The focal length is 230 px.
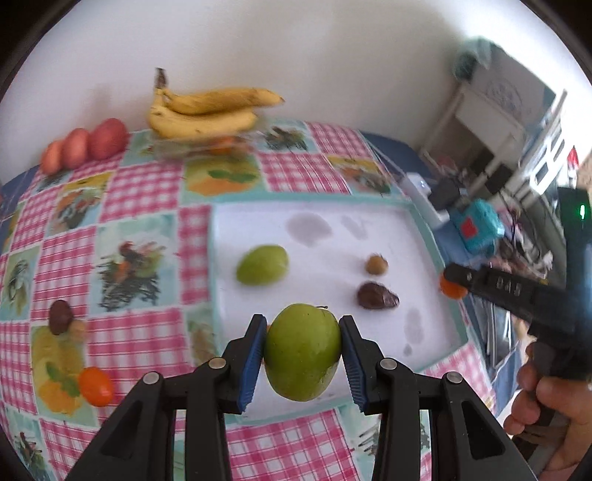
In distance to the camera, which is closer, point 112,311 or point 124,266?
point 112,311

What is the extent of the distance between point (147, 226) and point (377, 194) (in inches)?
13.22

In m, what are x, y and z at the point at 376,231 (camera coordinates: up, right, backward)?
(0.040, 0.108, -0.304)

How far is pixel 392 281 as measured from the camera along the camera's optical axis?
10.67 inches

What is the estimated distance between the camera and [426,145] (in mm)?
540

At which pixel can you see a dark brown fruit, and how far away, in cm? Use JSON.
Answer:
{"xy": [377, 296], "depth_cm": 22.1}

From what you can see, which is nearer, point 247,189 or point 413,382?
point 413,382

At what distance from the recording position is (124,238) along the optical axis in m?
0.212

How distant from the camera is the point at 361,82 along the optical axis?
1.224ft

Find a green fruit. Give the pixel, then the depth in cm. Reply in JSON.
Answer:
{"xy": [302, 355], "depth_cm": 9.0}

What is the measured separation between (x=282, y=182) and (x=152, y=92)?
1.075ft

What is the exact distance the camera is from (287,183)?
30.6 centimetres

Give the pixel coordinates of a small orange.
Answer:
[95,386]

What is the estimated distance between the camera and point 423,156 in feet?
1.812

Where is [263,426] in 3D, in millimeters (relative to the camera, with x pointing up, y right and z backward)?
(-150, -33, -164)

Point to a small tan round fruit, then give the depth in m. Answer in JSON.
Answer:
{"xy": [377, 265], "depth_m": 0.250}

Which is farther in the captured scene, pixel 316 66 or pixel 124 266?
pixel 316 66

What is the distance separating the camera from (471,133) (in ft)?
1.741

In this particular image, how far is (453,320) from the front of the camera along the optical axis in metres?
0.254

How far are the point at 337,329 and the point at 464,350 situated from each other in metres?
0.287

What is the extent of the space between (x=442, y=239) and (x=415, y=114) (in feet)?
1.234
